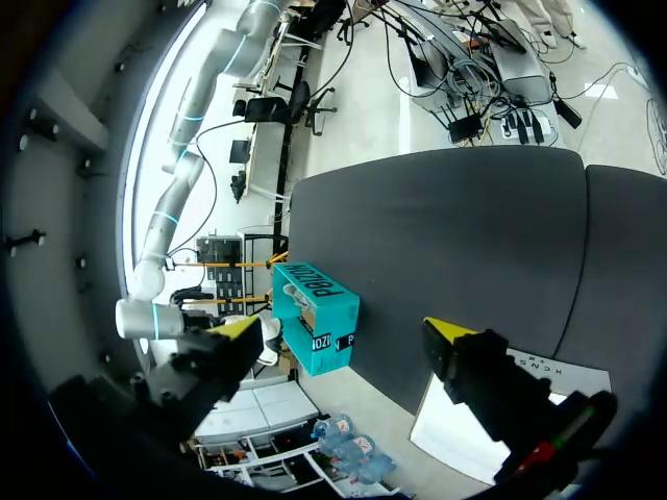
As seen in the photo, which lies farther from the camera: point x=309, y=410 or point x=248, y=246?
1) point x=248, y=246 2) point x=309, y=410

1) point x=248, y=246

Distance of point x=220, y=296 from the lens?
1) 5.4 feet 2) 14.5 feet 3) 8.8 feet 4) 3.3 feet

3) 8.8 feet

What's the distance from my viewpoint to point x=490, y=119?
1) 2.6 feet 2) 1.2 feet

1) 2.6 feet

